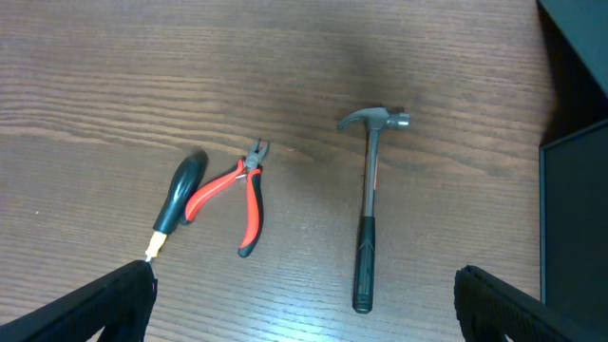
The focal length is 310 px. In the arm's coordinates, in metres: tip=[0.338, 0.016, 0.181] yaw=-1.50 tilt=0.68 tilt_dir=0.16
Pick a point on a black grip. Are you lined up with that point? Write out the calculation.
Black grip: pixel (366, 242)
Spot straight below the gripper: (320, 255)
Offset right in the picture ~ 0.040 m
Offset up in the picture ~ 0.011 m
Picture right, in the arm's axes = (cos(yaw), sin(yaw)) = (cos(-1.50), sin(-1.50)) = (0.071, -0.997)
Picture up, in the arm's axes = (-sin(yaw), cos(yaw)) = (0.997, 0.071)
Move = offset right * picture right + offset up * picture up = 0.040 * (0.071, -0.997) + 0.011 * (0.997, 0.071) = (0.014, -0.039) m
New position = tip + move = (0.338, 0.016) + (0.014, -0.039) = (0.352, -0.023) m
Distance to move = sqrt(0.014**2 + (-0.039)**2) = 0.041 m
Lined up (within 0.02 m)? 0.041 >= 0.02, so no
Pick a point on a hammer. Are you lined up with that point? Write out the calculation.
Hammer: pixel (378, 120)
Spot straight below the gripper: (320, 255)
Offset right in the picture ~ 0.055 m
Offset up in the picture ~ 0.123 m
Picture right, in the arm's axes = (cos(yaw), sin(yaw)) = (cos(-1.50), sin(-1.50)) = (0.071, -0.997)
Picture up, in the arm's axes = (-sin(yaw), cos(yaw)) = (0.997, 0.071)
Move = offset right * picture right + offset up * picture up = 0.055 * (0.071, -0.997) + 0.123 * (0.997, 0.071) = (0.127, -0.046) m
New position = tip + move = (0.338, 0.016) + (0.127, -0.046) = (0.465, -0.030) m
Distance to move = sqrt(0.127**2 + (-0.046)**2) = 0.135 m
Lined up (within 0.02 m)? 0.135 >= 0.02, so no
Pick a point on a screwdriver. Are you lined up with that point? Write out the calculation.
Screwdriver: pixel (186, 180)
Spot straight below the gripper: (320, 255)
Offset right in the picture ~ -0.124 m
Offset up in the picture ~ 0.067 m
Picture right, in the arm's axes = (cos(yaw), sin(yaw)) = (cos(-1.50), sin(-1.50)) = (0.071, -0.997)
Picture up, in the arm's axes = (-sin(yaw), cos(yaw)) = (0.997, 0.071)
Move = offset right * picture right + offset up * picture up = -0.124 * (0.071, -0.997) + 0.067 * (0.997, 0.071) = (0.058, 0.128) m
New position = tip + move = (0.338, 0.016) + (0.058, 0.128) = (0.396, 0.144) m
Distance to move = sqrt(0.058**2 + 0.128**2) = 0.141 m
Lined up (within 0.02 m)? 0.141 >= 0.02, so no
